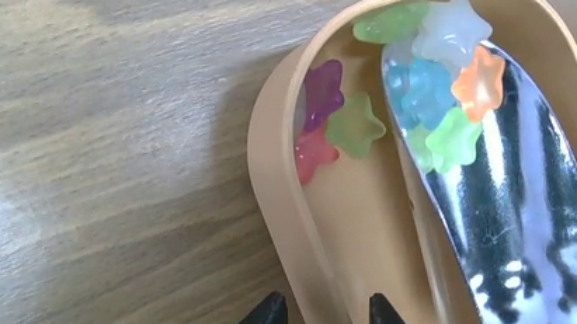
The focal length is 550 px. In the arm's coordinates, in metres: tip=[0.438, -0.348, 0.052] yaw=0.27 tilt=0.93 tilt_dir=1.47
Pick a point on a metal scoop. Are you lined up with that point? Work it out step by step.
Metal scoop: at (527, 216)
Going straight down, the gripper lands at: (324, 305)
Offset right in the image: about 0.052 m
Offset up in the image: about 0.024 m
Image right, in the arm's axes = (cos(yaw), sin(yaw)) = (cos(0.27), sin(0.27)) = (0.964, 0.267)
Image up, in the arm's axes = (-sin(yaw), cos(yaw)) = (-0.267, 0.964)
Move = offset right * image right + offset up * image up = 0.052 * (0.964, 0.267) + 0.024 * (-0.267, 0.964) = (0.044, 0.037) m
Goal = tip + move = (0.438, -0.348) + (0.044, 0.037) = (0.482, -0.311) m
Distance to move = sqrt(0.044^2 + 0.037^2) = 0.057 m
Lined up (within 0.02 m)? 0.057 >= 0.02, so no
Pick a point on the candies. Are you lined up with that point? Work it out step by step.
Candies: at (442, 90)
Going straight down, the gripper lands at: (324, 305)
Offset right in the image: about 0.027 m
Offset up in the image: about 0.058 m
Image right, in the arm's axes = (cos(yaw), sin(yaw)) = (cos(0.27), sin(0.27)) = (0.964, 0.267)
Image up, in the arm's axes = (-sin(yaw), cos(yaw)) = (-0.267, 0.964)
Move = offset right * image right + offset up * image up = 0.027 * (0.964, 0.267) + 0.058 * (-0.267, 0.964) = (0.011, 0.063) m
Goal = tip + move = (0.438, -0.348) + (0.011, 0.063) = (0.449, -0.285) m
Distance to move = sqrt(0.011^2 + 0.063^2) = 0.064 m
Lined up (within 0.02 m)? 0.064 >= 0.02, so no
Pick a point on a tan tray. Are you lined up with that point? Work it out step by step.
Tan tray: at (281, 174)
Going straight down, the gripper lands at: (324, 305)
Offset right in the image: about -0.015 m
Offset up in the image: about 0.034 m
Image right, in the arm's axes = (cos(yaw), sin(yaw)) = (cos(0.27), sin(0.27)) = (0.964, 0.267)
Image up, in the arm's axes = (-sin(yaw), cos(yaw)) = (-0.267, 0.964)
Move = offset right * image right + offset up * image up = -0.015 * (0.964, 0.267) + 0.034 * (-0.267, 0.964) = (-0.024, 0.029) m
Goal = tip + move = (0.438, -0.348) + (-0.024, 0.029) = (0.414, -0.319) m
Distance to move = sqrt((-0.024)^2 + 0.029^2) = 0.038 m
Lined up (within 0.02 m)? 0.038 >= 0.02, so no
